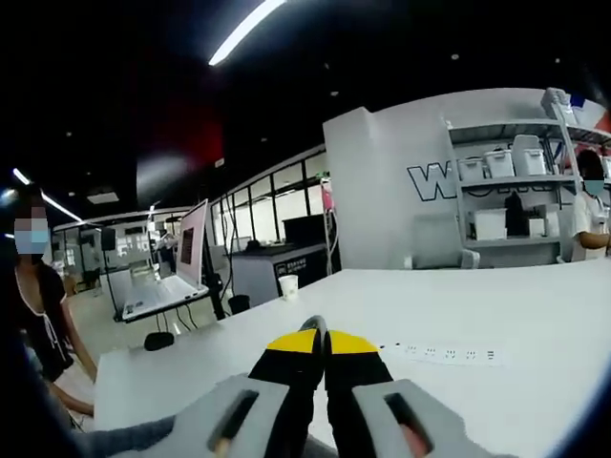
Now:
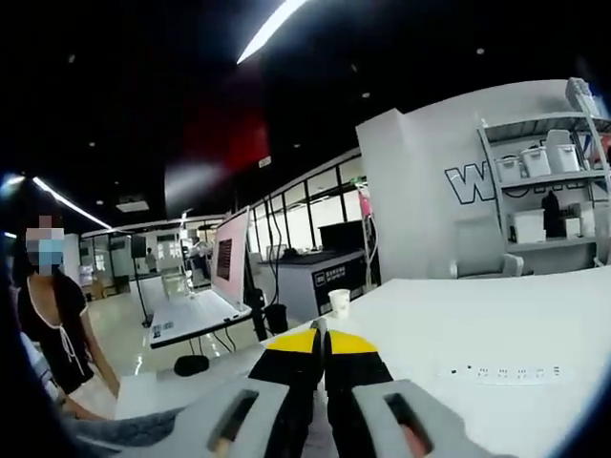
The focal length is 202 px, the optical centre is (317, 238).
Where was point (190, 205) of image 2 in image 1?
[159, 197]
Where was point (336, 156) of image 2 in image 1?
[302, 152]
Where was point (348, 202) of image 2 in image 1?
[312, 196]
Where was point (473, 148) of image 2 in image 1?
[437, 148]
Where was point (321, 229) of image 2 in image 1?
[285, 222]
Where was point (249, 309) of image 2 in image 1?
[206, 288]
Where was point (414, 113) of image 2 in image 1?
[382, 112]
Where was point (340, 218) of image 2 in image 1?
[303, 212]
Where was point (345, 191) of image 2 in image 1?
[309, 185]
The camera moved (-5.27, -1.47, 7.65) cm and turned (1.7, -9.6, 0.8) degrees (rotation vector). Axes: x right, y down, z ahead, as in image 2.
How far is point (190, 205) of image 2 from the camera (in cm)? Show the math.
Same point in image 1: (159, 197)
Lens distortion: too large to triangulate
Depth by eye: about 52.0 cm
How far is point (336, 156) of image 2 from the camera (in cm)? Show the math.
Same point in image 1: (302, 152)
Lens distortion: too large to triangulate
Depth by eye: about 381.6 cm
